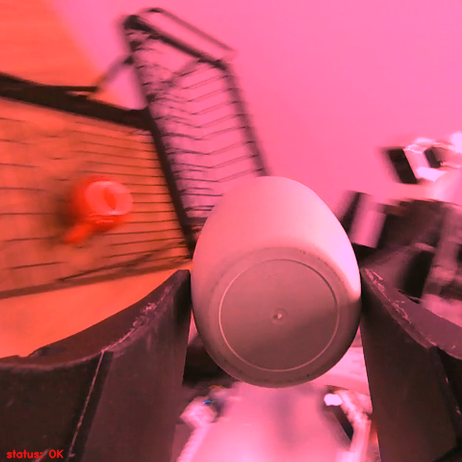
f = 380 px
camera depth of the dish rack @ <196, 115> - 76 cm
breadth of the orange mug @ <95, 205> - 8 cm
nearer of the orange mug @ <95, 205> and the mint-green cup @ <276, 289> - The mint-green cup
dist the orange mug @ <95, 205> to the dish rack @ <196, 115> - 33 cm
